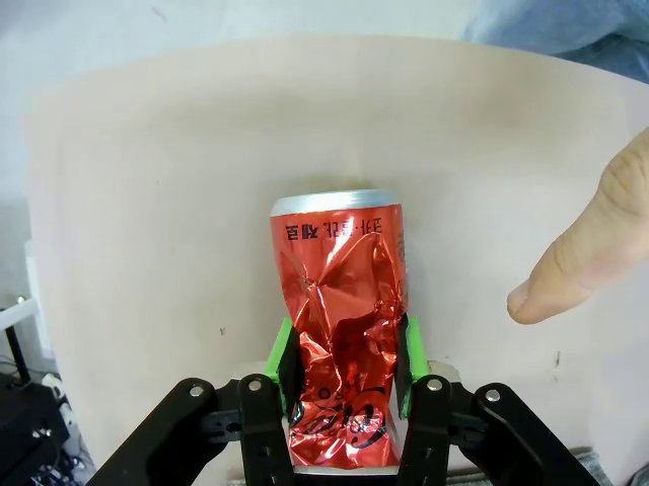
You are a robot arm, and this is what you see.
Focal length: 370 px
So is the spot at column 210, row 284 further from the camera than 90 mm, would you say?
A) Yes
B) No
A
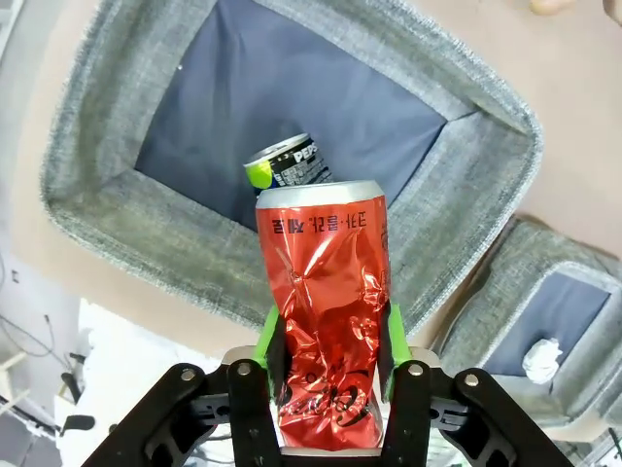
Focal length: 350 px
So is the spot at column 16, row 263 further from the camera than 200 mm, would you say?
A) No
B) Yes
B
